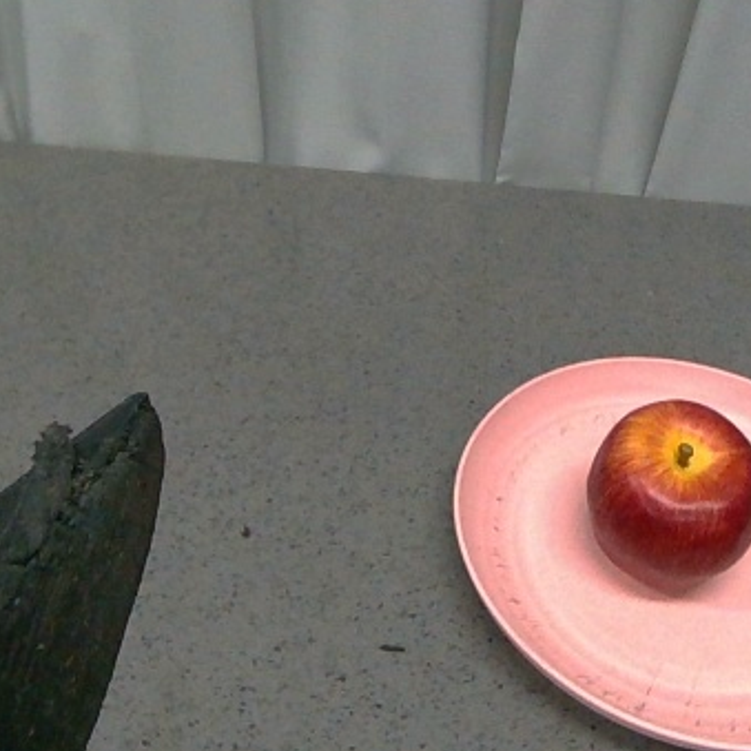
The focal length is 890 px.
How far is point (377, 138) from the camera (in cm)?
73.4
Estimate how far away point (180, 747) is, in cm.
34.1
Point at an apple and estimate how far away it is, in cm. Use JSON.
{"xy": [676, 484], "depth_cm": 38.0}
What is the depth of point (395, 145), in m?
0.73
